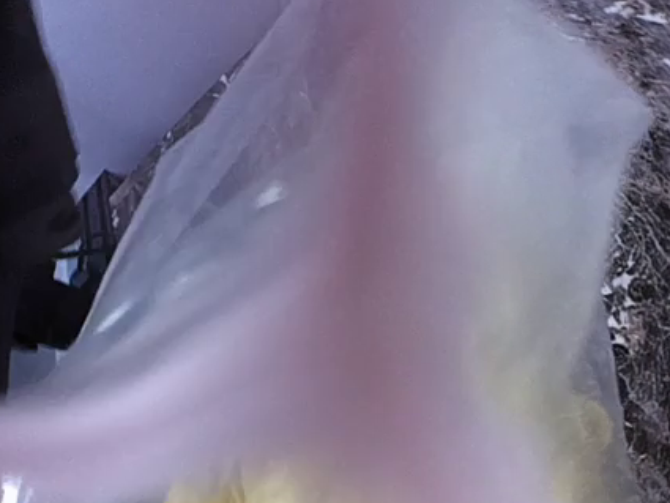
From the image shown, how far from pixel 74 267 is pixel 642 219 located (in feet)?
1.80

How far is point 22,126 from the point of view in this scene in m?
0.09

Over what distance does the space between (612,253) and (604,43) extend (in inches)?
5.80

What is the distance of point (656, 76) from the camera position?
0.27 m

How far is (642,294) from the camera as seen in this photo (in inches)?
9.41

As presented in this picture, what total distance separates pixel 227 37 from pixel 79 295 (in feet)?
1.02

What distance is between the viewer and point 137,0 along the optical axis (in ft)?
1.60

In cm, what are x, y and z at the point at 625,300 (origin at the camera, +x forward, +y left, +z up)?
(24.3, -14.5, -2.4)

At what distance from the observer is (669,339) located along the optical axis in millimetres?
223

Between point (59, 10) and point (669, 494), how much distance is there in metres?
0.61

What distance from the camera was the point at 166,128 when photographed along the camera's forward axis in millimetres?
606

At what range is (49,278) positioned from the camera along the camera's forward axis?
0.43m

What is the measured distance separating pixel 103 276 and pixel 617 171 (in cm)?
45.2

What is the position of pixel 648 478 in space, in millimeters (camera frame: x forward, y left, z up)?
(204, -144, -105)

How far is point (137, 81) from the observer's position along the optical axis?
55.0cm

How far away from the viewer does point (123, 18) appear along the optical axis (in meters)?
0.49

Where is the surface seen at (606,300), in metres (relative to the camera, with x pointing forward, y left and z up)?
(0.249, -0.137, -0.024)

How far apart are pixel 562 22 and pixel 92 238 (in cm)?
51.3
